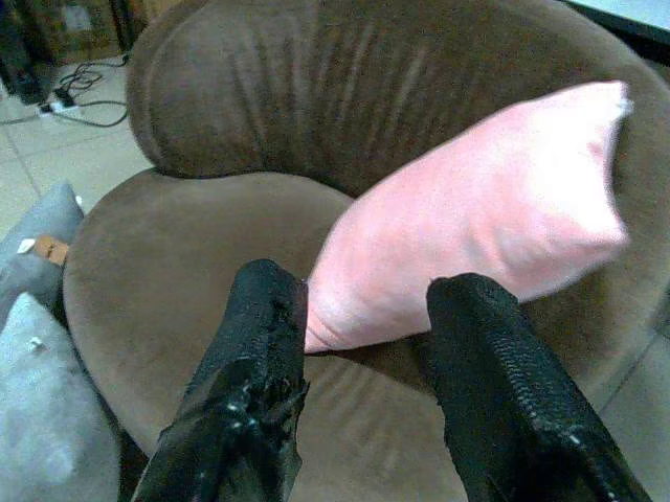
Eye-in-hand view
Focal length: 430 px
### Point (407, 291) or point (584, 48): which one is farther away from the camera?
point (584, 48)

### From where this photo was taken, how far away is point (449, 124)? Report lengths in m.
0.65 metres

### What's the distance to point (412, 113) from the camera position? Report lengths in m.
0.68 metres

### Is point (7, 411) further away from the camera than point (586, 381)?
yes

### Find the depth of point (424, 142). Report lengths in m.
0.68 metres

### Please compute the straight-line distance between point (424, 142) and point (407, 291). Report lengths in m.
0.34 metres

